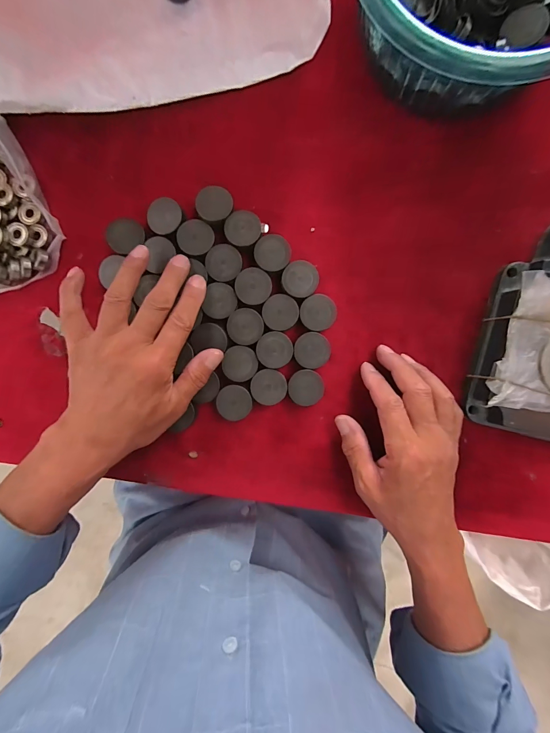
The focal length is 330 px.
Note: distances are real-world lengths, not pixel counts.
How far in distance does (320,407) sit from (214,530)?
0.557 feet

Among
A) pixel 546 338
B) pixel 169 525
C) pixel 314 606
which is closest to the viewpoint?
pixel 546 338

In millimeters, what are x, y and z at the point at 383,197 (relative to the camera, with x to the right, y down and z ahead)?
(99, -154, 297)

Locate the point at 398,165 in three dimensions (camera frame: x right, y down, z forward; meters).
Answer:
(0.111, -0.181, 0.294)

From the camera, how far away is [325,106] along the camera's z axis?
0.291 m

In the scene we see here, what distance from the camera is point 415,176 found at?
0.971ft

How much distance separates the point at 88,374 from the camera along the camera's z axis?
0.831 feet

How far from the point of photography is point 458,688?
26.4 cm

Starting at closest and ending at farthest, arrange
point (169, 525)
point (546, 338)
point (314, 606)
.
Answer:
point (546, 338), point (314, 606), point (169, 525)

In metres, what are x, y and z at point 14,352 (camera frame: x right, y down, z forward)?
(-0.260, -0.014, 0.326)

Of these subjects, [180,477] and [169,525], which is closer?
[180,477]

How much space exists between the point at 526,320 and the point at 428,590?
9.10 inches

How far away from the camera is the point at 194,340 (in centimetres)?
29.5

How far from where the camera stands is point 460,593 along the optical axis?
0.874 feet

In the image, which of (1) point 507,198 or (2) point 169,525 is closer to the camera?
(1) point 507,198

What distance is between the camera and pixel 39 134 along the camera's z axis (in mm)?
296

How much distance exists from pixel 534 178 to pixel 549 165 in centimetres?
1.6

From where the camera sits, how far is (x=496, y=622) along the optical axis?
103.1 cm

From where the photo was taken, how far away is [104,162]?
30.3cm

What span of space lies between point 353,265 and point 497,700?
377 millimetres

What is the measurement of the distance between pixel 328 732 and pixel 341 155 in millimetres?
422

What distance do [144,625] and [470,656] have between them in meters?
0.256

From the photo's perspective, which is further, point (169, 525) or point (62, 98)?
point (169, 525)
